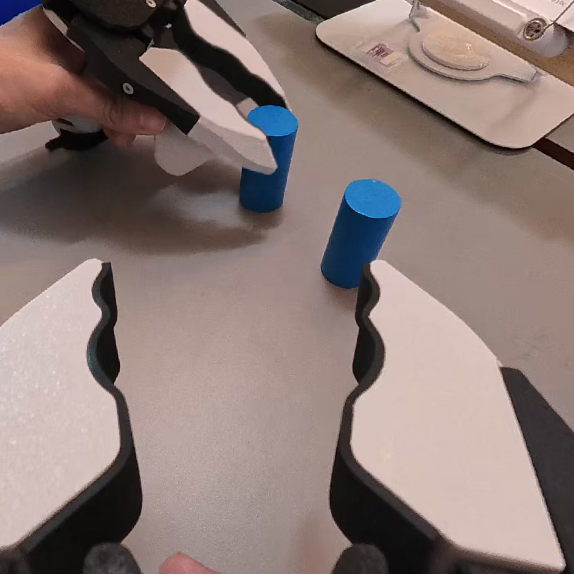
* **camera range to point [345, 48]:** 45.6 cm.
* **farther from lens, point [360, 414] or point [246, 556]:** Point [246, 556].
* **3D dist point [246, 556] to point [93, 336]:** 15.5 cm.
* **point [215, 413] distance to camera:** 23.9 cm.
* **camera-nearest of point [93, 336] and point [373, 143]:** Point [93, 336].
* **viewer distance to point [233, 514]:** 21.4 cm.
